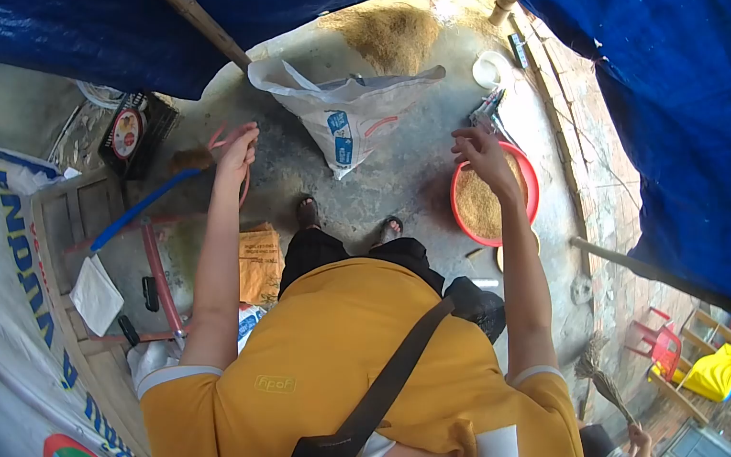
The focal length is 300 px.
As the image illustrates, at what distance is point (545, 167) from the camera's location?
52.22 inches

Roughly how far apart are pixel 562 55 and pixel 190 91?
198.6 centimetres

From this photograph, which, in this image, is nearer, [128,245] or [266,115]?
[128,245]

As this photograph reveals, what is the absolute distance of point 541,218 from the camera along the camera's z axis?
1.355 m

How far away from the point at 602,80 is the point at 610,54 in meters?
0.109

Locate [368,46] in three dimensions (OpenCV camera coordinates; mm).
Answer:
(14, -843, 1182)

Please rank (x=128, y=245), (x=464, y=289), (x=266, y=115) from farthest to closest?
(x=266, y=115)
(x=128, y=245)
(x=464, y=289)

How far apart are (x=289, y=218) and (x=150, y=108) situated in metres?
0.896

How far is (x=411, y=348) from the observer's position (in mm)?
248

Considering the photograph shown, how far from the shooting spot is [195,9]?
617 millimetres

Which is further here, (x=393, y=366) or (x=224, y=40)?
(x=224, y=40)

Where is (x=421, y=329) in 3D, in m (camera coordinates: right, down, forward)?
(0.056, 0.101, 0.278)

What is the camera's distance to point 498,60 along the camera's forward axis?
1.217 metres

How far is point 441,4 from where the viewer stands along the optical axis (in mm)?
1171

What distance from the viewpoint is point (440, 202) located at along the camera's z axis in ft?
4.357

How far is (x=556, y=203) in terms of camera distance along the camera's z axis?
1354mm

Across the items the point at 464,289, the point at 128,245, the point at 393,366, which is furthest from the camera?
the point at 128,245

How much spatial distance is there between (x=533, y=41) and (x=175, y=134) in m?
1.962

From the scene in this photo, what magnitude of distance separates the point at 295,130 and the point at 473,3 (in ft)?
3.943

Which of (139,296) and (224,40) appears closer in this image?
(139,296)

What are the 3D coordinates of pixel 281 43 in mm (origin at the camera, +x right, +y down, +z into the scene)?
(-406, -880, 1164)

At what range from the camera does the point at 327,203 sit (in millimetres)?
1278

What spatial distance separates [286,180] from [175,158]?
627 millimetres
